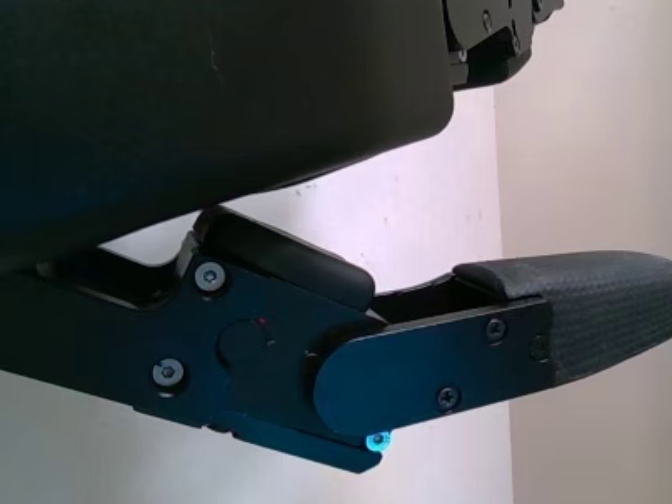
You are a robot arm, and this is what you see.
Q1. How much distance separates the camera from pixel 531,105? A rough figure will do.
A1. 48 centimetres.

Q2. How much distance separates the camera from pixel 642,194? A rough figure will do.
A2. 45 centimetres.

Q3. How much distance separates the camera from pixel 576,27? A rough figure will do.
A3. 45 centimetres.

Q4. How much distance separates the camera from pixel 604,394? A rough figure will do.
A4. 49 centimetres.

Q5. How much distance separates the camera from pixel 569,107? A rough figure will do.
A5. 47 centimetres.

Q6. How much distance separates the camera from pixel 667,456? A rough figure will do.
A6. 47 centimetres.

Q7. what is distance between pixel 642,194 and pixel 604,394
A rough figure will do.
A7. 21 centimetres.

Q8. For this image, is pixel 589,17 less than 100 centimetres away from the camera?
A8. Yes.

